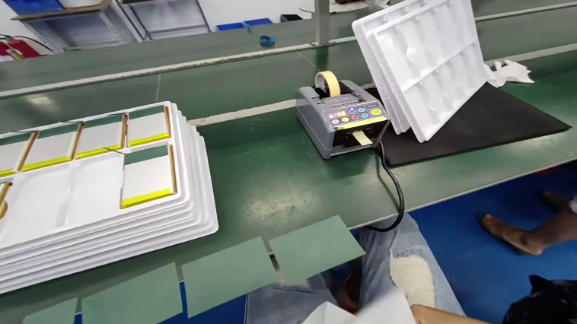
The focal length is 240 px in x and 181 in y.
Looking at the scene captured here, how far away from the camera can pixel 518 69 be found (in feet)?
2.149

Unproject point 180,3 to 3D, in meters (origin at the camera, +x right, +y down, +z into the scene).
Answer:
(-1.230, -2.407, 2.576)

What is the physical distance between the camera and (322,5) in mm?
759

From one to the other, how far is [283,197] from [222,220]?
0.372ft

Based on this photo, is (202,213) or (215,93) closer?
(202,213)

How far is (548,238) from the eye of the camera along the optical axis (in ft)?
3.265

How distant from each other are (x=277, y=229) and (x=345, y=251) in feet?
0.366

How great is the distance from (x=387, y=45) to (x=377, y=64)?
40 mm

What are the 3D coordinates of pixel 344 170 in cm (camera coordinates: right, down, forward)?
(11.1, 2.1, 46.8)

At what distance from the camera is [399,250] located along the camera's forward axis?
485 millimetres

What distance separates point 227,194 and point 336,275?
41.4 cm

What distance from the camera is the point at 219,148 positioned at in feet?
1.746

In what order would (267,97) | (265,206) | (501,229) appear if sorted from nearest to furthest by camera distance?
(265,206)
(267,97)
(501,229)

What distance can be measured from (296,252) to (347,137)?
25.3 centimetres

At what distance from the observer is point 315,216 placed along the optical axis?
40.6cm

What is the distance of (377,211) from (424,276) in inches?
7.72

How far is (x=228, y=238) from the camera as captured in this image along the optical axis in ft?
1.312

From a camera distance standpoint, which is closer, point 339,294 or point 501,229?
point 339,294

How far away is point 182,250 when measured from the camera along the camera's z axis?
15.70 inches

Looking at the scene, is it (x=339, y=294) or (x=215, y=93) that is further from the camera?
(x=215, y=93)

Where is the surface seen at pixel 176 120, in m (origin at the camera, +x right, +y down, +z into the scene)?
(-0.205, -0.102, 0.441)

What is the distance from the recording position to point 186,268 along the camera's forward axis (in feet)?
1.239

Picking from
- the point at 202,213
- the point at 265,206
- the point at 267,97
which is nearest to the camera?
the point at 202,213
